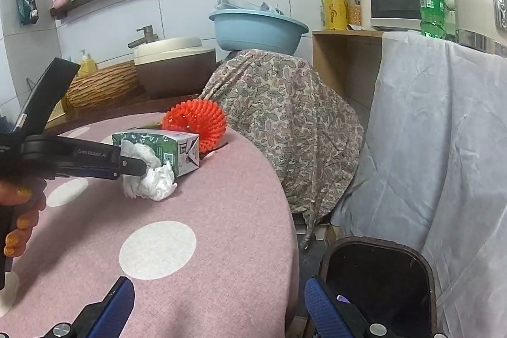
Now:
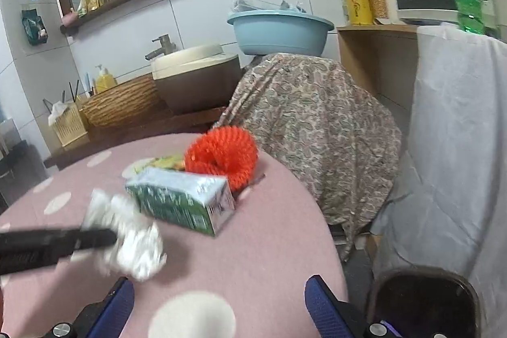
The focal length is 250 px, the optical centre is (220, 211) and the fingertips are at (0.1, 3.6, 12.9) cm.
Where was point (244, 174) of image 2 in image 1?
[211, 141]
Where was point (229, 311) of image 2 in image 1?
[191, 233]
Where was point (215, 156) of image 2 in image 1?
[188, 122]
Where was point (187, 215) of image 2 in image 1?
[160, 153]
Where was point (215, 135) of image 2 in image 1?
[191, 104]
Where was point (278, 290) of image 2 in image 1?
[233, 218]
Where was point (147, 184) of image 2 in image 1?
[131, 132]
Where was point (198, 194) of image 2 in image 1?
[173, 136]
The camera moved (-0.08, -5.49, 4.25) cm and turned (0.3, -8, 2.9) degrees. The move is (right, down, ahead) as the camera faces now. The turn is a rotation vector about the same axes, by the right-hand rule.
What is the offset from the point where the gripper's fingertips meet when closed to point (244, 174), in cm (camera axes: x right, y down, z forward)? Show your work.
Match in image 1: (211, 141)
Lens distortion: too large to triangulate
Depth by eye ≈ 29.1 cm
Right of the camera = (x - centre x) · depth / focal length = (244 - 220) · 29.1 / 250 = 2.8 cm
Down from the camera = (y - centre y) · depth / focal length = (174 - 211) · 29.1 / 250 = -4.3 cm
From the fingertips = (right, down, depth) - fingertips = (2.8, -4.3, 29.1) - (0.1, 3.6, 12.9) = (2.7, -7.9, 16.2) cm
Would the fingertips close on that exact spot? no
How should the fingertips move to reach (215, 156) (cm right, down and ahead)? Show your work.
Match in image 1: (188, 122)
Lens distortion: too large to triangulate
Depth by eye ≈ 27.3 cm
Right of the camera ≈ -0.6 cm
Down from the camera ≈ -6.2 cm
From the fingertips = (right, down, depth) - fingertips = (-0.6, -6.2, 27.3) - (0.1, 3.6, 12.9) = (-0.7, -9.8, 14.4) cm
Would the fingertips close on that exact spot? no
